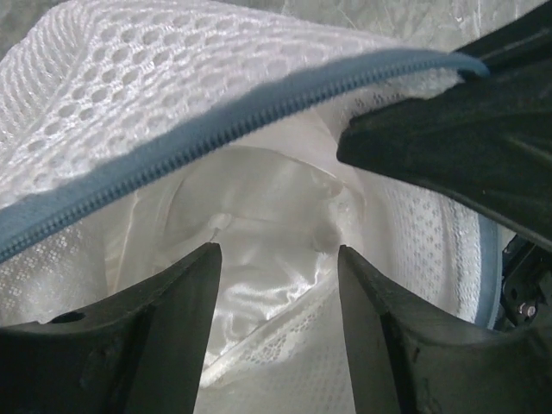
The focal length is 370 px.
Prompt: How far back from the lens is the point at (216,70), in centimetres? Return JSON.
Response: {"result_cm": 6.4}

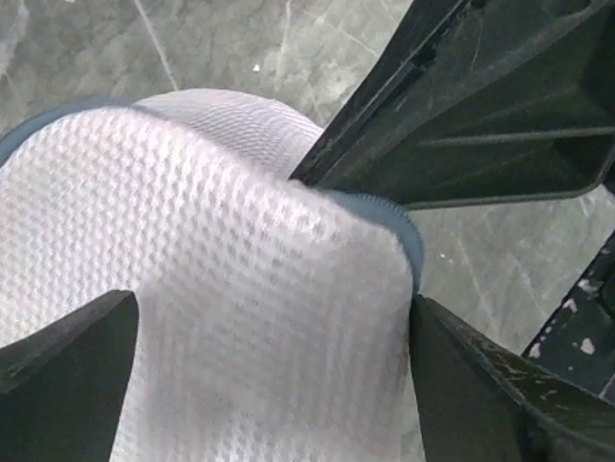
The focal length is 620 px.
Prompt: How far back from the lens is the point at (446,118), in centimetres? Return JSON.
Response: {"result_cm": 14.1}

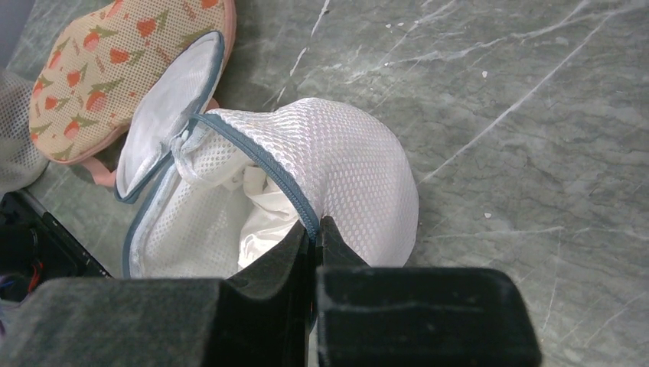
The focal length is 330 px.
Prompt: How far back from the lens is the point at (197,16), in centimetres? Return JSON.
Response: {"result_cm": 31.5}

